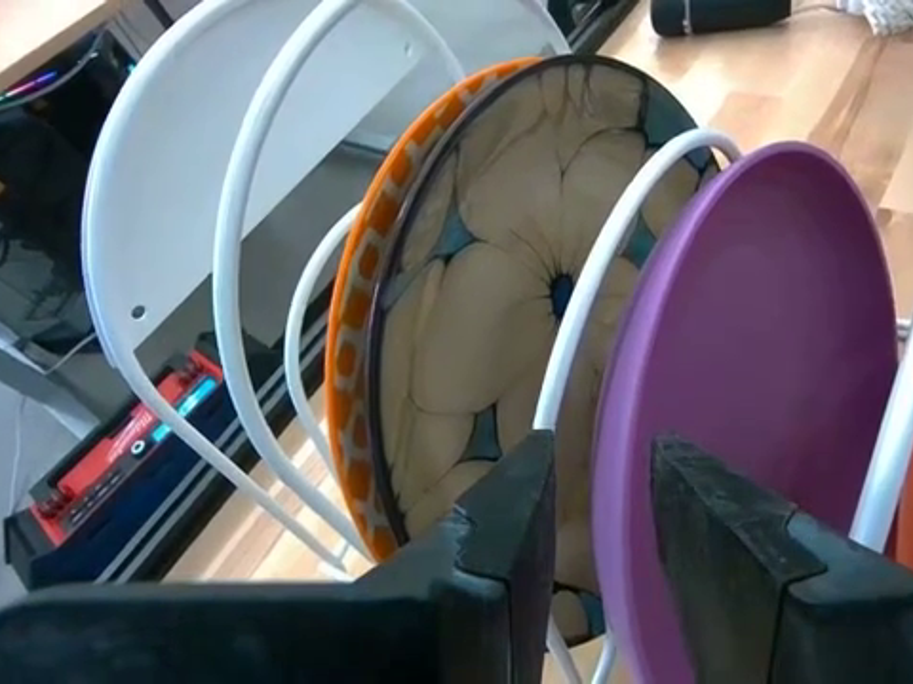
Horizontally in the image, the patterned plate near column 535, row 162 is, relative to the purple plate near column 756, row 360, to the left.
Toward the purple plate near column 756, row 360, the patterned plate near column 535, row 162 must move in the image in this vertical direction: down.
